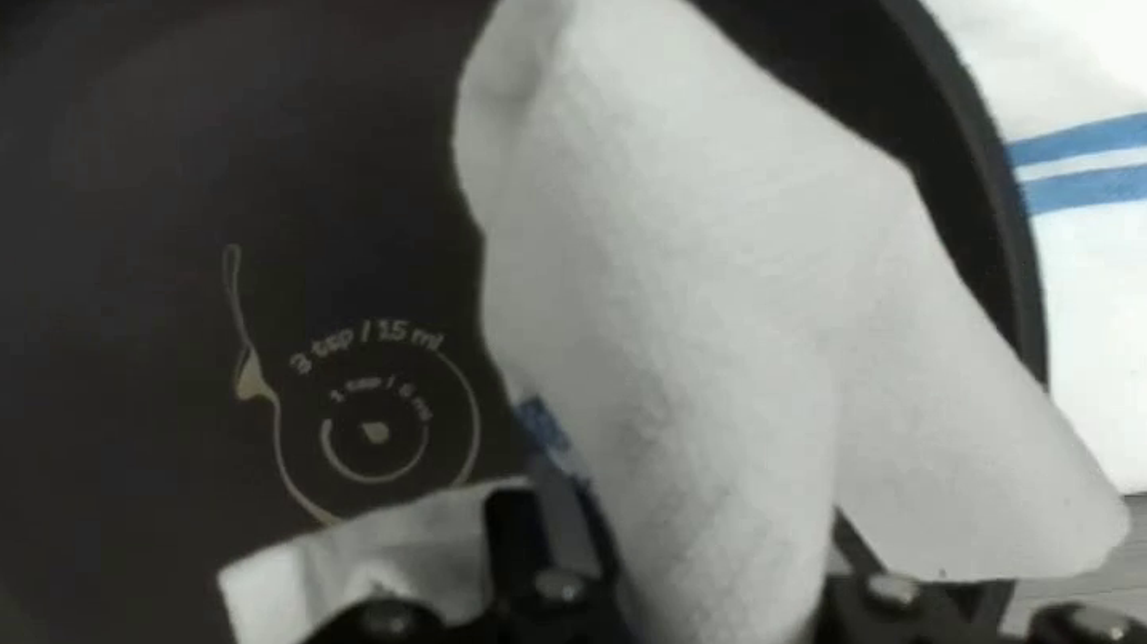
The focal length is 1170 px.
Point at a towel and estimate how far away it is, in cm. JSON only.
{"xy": [674, 262], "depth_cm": 12.9}
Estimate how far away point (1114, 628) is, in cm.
12.1
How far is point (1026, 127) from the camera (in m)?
0.300
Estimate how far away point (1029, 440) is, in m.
0.162
